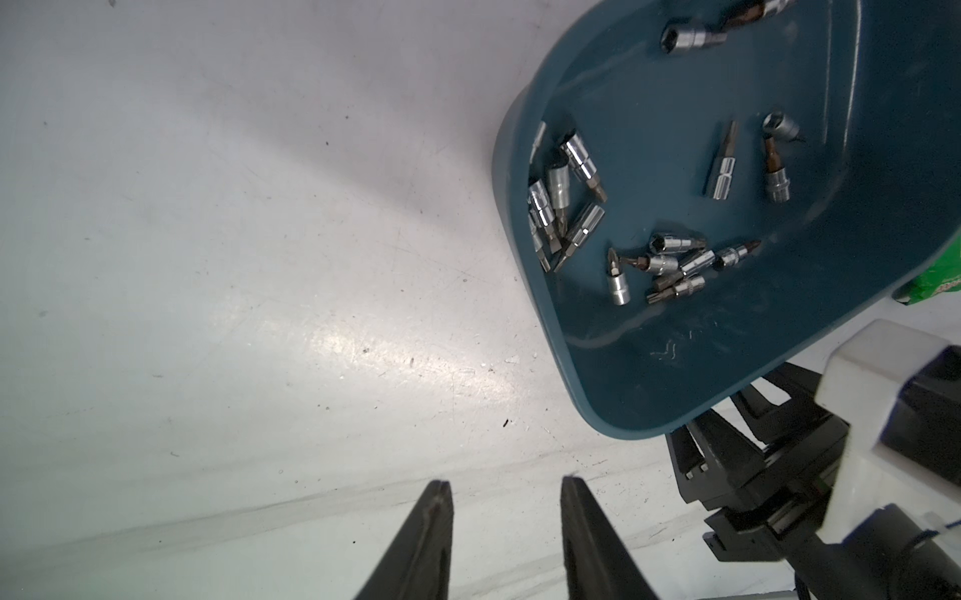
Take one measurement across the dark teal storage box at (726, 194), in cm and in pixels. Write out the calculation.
True size: about 16.6 cm
Endpoints: (726, 42), (726, 396)
Apparent size = 396 - 42 = 354 px
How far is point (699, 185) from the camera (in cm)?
19.4
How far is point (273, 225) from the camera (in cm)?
14.0
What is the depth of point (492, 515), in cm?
25.7
